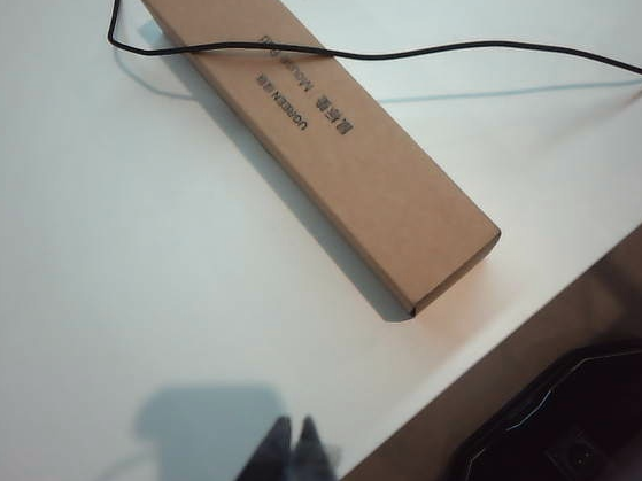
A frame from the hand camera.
Question: Range to the point at (602, 387)? Answer in a sentence.
Answer: As far as I can tell, the point at (602, 387) is 862 millimetres from the camera.

Question: If I'm looking through this camera, how far away is the point at (38, 403)? Tell me briefly.
Answer: The depth at the point at (38, 403) is 363 millimetres.

Question: What's the distance from my viewpoint to the point at (345, 355)? Tell me briefly.
Answer: The depth of the point at (345, 355) is 345 millimetres.

